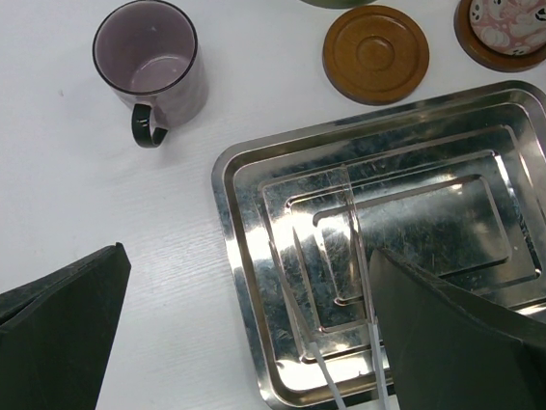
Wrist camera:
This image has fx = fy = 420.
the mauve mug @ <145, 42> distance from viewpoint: 39.5 cm.
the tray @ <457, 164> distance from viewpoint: 41.3 cm.
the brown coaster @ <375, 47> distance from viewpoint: 43.2 cm.
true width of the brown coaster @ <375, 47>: 10.8 cm.
